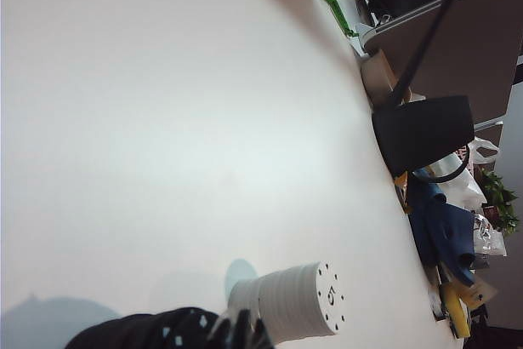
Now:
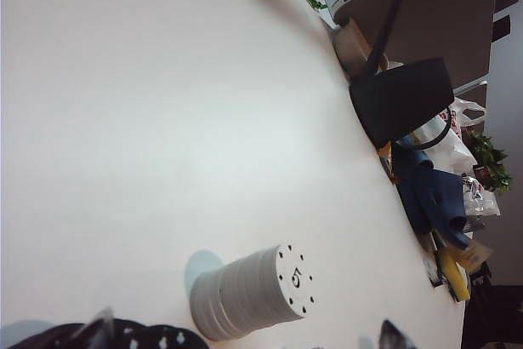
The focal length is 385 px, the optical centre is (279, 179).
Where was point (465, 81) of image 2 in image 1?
[482, 119]
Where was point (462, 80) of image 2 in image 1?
[479, 118]
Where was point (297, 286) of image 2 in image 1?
[331, 304]
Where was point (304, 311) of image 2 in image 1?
[336, 328]
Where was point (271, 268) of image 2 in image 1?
[311, 284]
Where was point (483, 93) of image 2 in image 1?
[498, 133]
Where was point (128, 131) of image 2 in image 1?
[188, 141]
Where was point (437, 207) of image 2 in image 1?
[447, 241]
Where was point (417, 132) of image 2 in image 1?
[433, 165]
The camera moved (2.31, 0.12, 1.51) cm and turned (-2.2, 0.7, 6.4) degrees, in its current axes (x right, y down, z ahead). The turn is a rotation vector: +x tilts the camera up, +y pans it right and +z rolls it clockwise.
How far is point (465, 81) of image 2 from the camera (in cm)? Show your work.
Match in image 1: (482, 119)
Lens distortion: small
With the camera's turn undone = (482, 119) rotated by (2.2, -0.7, -6.4) degrees = (469, 82)
Disparity in x = 469 - 465 = 4 px, too small to triangulate
Depth ≈ 160.4 cm
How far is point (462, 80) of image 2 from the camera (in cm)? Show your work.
Match in image 1: (479, 118)
Lens distortion: small
With the camera's turn undone = (479, 118) rotated by (2.2, -0.7, -6.4) degrees = (466, 81)
Disparity in x = 466 - 462 = 4 px, too small to triangulate
Depth ≈ 156.9 cm
